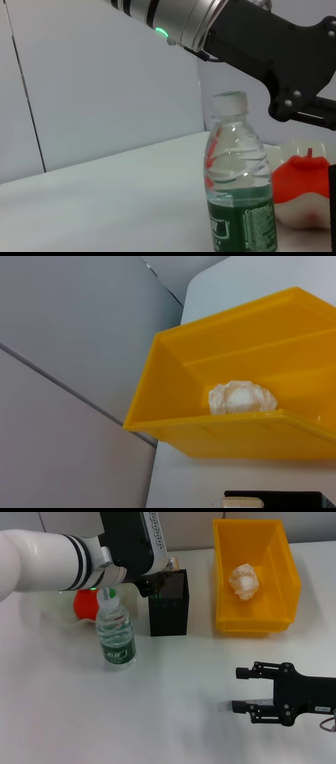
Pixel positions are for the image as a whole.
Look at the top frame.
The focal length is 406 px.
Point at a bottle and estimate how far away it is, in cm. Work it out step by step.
Location: (241, 216)
Edge pixels: (205, 191), (271, 186)
Span in pixels = √((271 - 205)² + (191 - 186)²) = 66 px
Actual span ≈ 5.9 cm
Distance = focal length × actual span / span in pixels = 406 × 5.9 / 66 = 36.3 cm
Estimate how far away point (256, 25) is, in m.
0.324
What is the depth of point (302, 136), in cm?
72.3
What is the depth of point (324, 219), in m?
0.431
